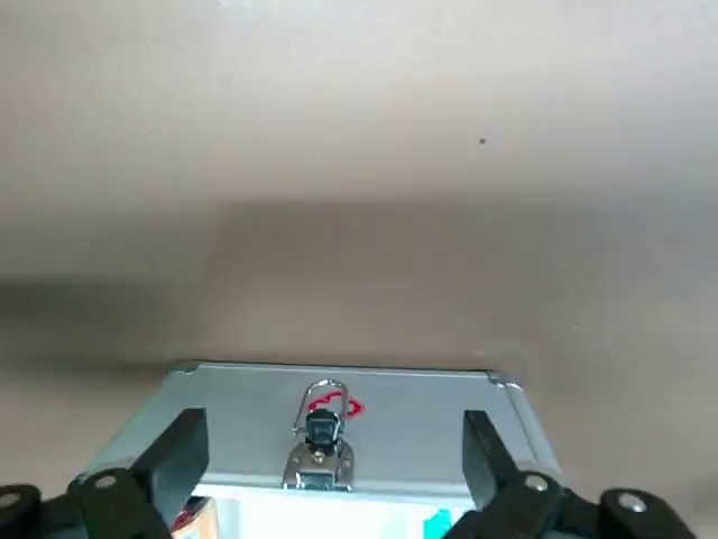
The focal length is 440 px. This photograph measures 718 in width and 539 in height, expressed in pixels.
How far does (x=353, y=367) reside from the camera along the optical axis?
31.6 centimetres

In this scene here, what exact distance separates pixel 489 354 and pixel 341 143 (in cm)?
17.6

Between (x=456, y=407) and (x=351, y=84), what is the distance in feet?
0.664

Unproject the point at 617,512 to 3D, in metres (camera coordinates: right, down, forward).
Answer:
(0.051, 0.047, 0.086)

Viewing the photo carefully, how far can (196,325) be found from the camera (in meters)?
0.313

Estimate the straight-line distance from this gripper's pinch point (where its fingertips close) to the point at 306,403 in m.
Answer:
0.108

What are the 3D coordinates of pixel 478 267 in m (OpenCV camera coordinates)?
(0.077, -0.005, 0.286)

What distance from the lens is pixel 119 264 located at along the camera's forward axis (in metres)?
0.301

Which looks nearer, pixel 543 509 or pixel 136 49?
pixel 543 509

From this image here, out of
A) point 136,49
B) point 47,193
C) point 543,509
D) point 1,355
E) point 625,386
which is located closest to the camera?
point 543,509

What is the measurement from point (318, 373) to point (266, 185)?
13.1cm

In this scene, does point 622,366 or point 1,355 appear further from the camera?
point 1,355

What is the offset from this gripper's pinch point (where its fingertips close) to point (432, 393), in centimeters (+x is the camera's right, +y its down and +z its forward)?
(5.4, 2.5, 12.4)

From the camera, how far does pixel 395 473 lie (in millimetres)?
215

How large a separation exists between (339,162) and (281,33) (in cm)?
7.9

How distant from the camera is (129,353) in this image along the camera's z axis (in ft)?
1.065

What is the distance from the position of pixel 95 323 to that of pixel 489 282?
0.284 meters

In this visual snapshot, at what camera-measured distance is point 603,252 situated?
0.278 meters

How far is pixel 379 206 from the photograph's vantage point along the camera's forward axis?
0.276 m

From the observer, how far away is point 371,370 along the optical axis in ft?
1.008

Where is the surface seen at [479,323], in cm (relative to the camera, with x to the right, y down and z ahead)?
(8.2, 3.3, 30.0)

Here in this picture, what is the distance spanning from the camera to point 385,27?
242mm

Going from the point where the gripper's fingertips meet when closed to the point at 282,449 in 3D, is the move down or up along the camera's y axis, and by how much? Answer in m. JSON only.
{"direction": "down", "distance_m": 0.042}

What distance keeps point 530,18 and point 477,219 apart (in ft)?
0.374

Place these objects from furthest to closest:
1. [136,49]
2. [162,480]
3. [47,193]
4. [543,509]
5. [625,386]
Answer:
[625,386] > [47,193] > [136,49] > [162,480] > [543,509]

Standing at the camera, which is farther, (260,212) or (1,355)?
(1,355)

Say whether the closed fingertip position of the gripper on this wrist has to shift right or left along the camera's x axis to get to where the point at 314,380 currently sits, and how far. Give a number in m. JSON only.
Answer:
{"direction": "left", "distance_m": 0.023}
